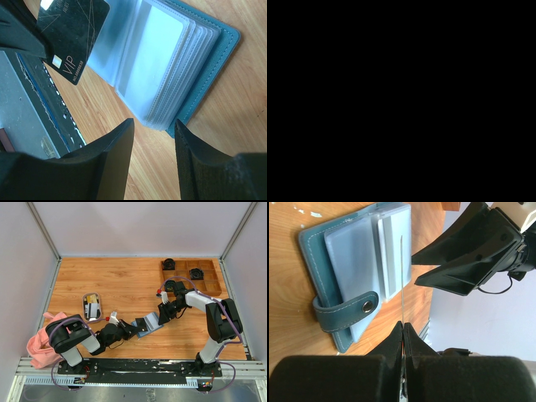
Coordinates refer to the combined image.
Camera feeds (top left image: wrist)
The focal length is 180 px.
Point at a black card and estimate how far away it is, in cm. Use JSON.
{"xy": [74, 37], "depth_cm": 15.1}
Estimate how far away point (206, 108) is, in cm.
14.8
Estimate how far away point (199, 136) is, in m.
0.16
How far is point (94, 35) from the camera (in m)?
0.15
